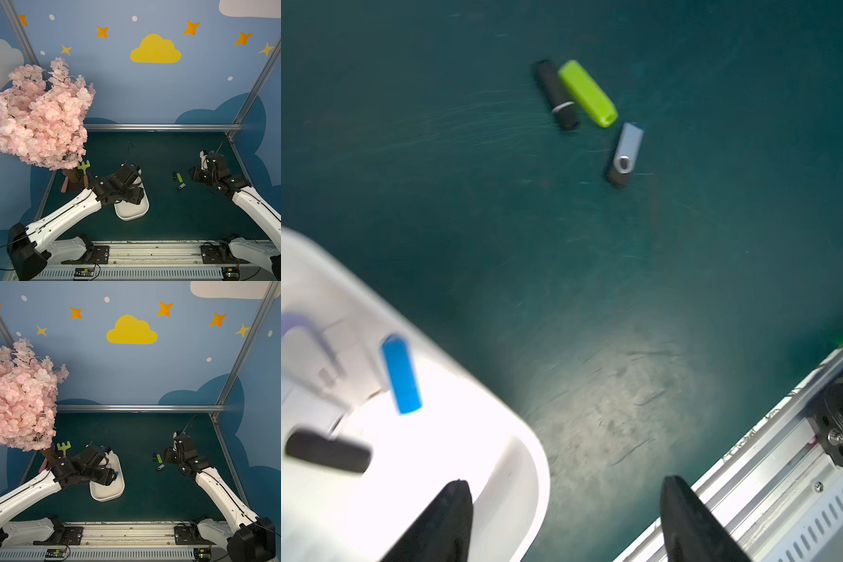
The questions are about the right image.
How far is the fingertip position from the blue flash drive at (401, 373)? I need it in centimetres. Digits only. 18.2
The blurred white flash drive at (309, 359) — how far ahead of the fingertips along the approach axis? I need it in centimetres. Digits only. 11.5
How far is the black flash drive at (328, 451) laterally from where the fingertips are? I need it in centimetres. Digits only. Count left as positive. 16.8
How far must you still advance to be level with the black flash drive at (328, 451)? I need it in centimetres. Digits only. 8.7
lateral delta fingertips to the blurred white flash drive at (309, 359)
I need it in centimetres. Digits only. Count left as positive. 18.2
